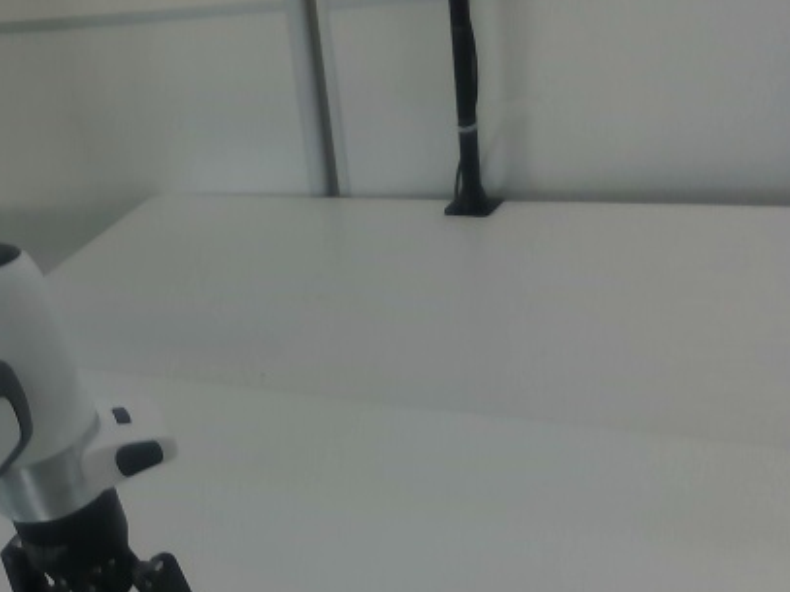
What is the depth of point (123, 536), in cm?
82.4
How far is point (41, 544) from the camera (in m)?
0.797
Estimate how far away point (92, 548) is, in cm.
80.2
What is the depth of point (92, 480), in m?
0.769
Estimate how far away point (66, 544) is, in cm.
79.3
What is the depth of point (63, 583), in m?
0.847
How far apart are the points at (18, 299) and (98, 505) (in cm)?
16.3
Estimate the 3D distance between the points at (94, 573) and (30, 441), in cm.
14.0
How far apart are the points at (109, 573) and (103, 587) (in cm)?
1.4
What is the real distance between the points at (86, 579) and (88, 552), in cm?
5.0
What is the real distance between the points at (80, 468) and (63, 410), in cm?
4.3
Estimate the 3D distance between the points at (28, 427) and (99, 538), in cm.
11.8
